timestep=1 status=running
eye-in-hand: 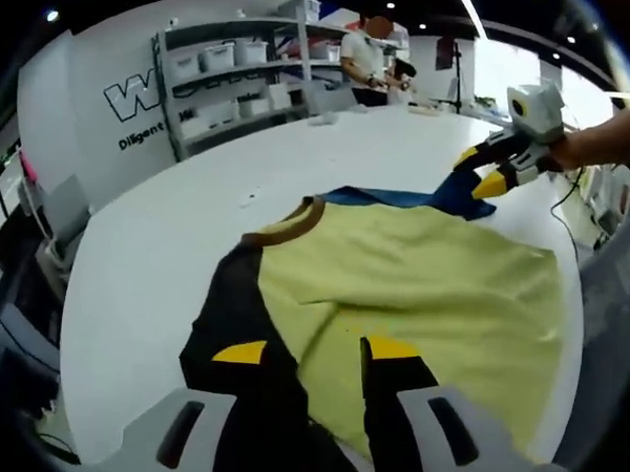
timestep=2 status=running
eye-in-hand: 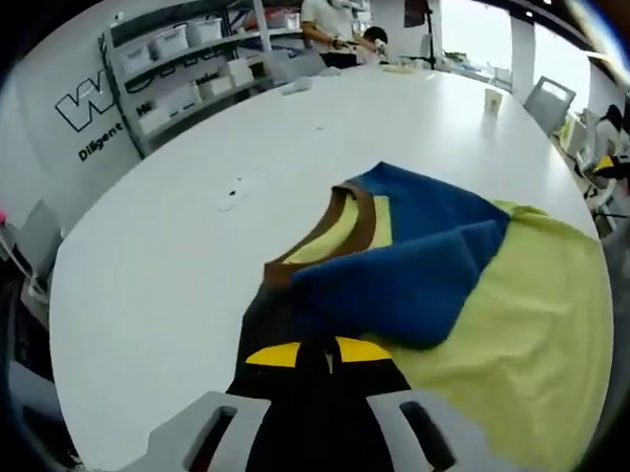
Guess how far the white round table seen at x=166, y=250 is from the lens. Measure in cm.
24cm
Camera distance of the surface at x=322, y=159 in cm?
32cm
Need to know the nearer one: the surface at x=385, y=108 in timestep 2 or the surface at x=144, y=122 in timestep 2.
the surface at x=385, y=108 in timestep 2
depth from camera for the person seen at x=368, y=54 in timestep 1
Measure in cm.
123cm
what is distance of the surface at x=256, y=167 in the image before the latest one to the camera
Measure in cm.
54cm
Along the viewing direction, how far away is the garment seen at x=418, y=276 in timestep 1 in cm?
22cm
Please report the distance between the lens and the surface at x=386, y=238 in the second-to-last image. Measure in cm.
27cm
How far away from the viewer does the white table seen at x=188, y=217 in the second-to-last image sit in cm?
38cm
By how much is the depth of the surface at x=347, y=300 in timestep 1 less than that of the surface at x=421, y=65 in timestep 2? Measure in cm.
105cm
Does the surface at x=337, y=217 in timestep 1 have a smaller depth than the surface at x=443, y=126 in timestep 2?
yep
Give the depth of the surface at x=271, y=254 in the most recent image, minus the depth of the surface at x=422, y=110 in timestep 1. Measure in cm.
-101cm
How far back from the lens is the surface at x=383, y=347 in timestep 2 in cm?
13cm
